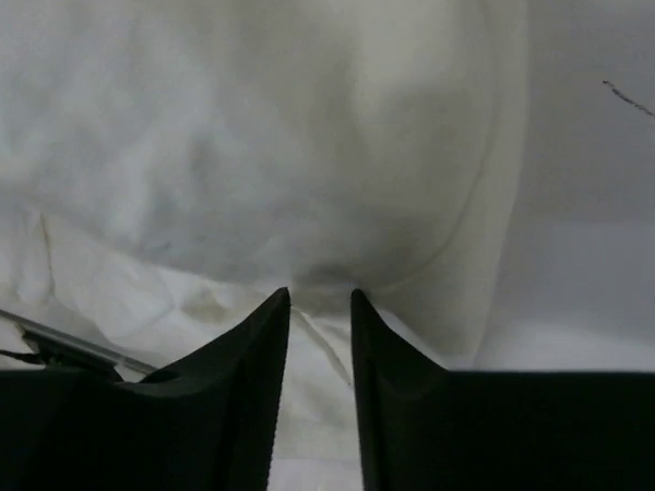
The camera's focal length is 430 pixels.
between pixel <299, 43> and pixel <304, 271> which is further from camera Pixel <304, 271>
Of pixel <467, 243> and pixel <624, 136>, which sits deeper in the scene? Pixel <467, 243>
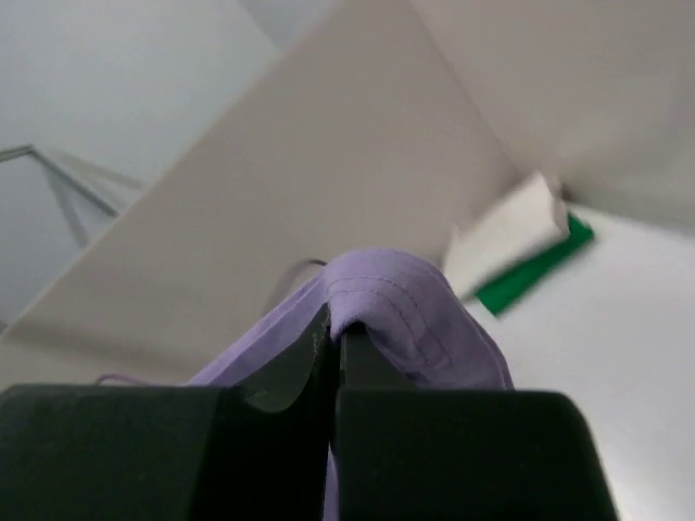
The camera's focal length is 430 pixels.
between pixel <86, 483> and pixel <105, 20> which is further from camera Pixel <105, 20>
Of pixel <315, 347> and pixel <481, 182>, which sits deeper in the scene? Pixel <481, 182>
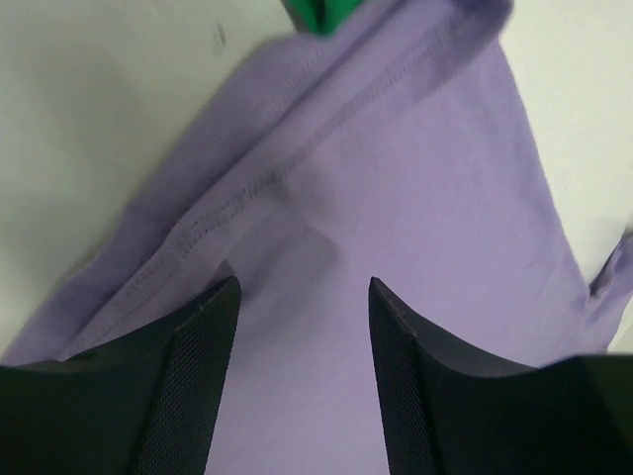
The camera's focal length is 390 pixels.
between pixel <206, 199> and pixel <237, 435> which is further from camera Pixel <237, 435>
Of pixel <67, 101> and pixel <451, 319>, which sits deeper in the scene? Pixel <451, 319>
